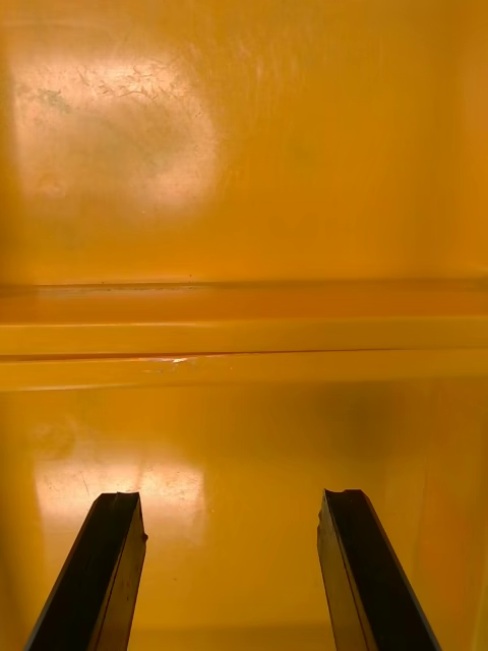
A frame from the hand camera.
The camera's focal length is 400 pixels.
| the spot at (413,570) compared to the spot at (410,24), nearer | the spot at (410,24) |
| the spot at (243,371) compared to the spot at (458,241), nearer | the spot at (243,371) |
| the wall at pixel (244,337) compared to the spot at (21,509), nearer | the wall at pixel (244,337) |
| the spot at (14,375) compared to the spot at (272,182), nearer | the spot at (14,375) |
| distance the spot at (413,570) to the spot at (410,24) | 349 mm |
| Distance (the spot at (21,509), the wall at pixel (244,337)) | 218 mm |
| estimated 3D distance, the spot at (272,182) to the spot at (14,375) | 164 mm |
